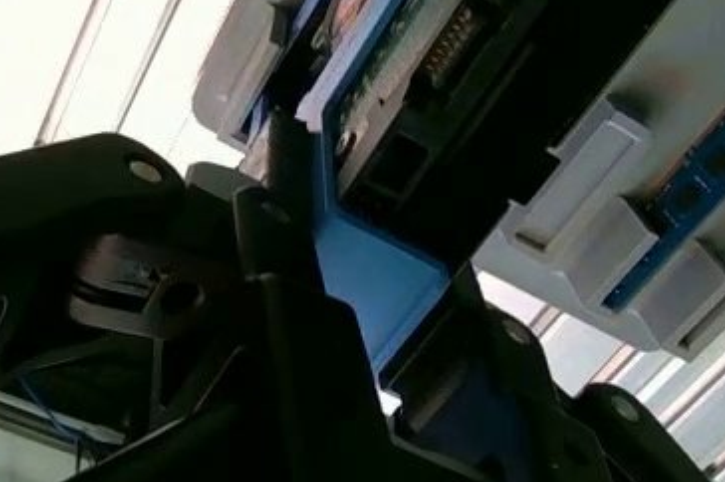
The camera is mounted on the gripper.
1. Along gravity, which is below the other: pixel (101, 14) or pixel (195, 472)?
Pixel (101, 14).
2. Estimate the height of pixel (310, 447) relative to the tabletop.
8.0 inches.
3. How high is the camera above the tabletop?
10.0 inches.
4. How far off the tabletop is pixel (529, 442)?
7.4 inches.
